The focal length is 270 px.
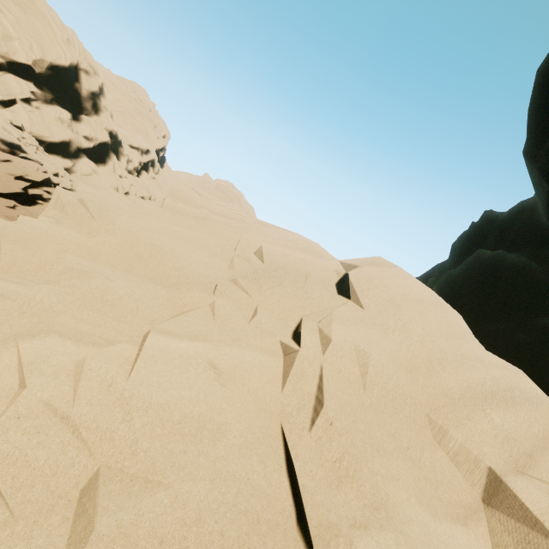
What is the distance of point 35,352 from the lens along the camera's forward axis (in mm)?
2049

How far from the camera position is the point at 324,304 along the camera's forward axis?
378 centimetres

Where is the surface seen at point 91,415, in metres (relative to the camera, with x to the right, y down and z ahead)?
(-1.14, 0.88, 1.71)

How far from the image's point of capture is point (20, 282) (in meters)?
3.22

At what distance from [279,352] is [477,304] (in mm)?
11404

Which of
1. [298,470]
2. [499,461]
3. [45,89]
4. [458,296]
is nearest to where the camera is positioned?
[298,470]

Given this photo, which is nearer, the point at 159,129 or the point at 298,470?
the point at 298,470

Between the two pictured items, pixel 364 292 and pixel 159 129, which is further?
pixel 159 129

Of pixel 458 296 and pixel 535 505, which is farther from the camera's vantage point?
pixel 458 296

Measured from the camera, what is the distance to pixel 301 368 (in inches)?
105

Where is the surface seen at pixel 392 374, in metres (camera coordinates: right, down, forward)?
(1.17, 0.99, 2.73)

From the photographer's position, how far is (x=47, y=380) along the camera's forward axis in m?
1.87

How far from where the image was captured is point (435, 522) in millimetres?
2111

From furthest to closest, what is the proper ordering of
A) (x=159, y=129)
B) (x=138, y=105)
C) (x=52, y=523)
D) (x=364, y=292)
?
(x=159, y=129)
(x=138, y=105)
(x=364, y=292)
(x=52, y=523)

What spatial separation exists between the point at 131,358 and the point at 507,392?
3.75 meters

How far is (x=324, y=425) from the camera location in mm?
2178

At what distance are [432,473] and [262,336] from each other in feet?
6.49

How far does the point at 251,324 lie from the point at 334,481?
66.8 inches

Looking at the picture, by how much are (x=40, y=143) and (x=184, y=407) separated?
28659 millimetres

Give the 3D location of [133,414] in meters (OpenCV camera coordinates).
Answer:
(-0.92, 0.91, 1.79)

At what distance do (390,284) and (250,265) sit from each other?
1.94 metres

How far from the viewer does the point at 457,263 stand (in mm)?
15250

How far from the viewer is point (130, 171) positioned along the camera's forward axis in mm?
37969
